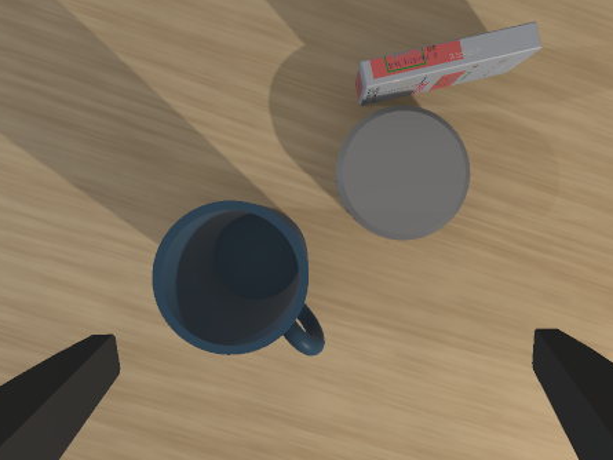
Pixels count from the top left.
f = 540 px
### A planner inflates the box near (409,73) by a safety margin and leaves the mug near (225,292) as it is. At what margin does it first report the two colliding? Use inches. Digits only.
3.4

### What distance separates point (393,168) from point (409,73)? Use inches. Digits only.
2.4

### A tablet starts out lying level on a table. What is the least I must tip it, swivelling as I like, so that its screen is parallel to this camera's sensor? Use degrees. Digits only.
4

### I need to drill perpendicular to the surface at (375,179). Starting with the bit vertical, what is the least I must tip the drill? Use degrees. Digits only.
0

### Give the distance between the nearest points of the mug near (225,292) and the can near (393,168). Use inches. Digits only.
1.3

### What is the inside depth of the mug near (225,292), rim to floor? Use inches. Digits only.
3.8

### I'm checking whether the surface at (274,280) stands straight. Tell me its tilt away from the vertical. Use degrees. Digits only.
90

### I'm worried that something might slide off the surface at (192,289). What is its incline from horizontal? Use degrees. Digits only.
87

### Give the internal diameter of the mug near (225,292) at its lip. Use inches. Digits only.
2.6

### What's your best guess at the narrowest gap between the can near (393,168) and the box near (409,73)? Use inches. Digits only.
0.3

